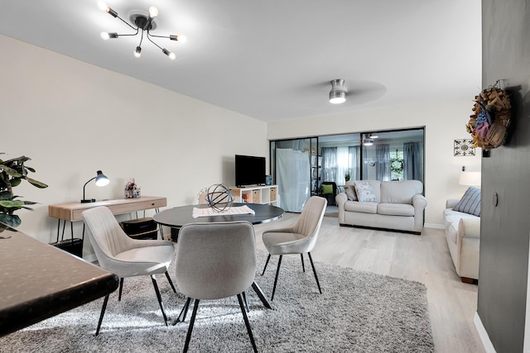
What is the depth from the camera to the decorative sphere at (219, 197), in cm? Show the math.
Opposite edges: (219, 183), (219, 212)
Physical span across the view ~ 27.7 cm
Span in pixels = 212 - 183 = 29 px
Focal length ~ 240 px
Distance = focal length * physical span / span in pixels = 240 * 27.7 / 29 = 229.2 cm
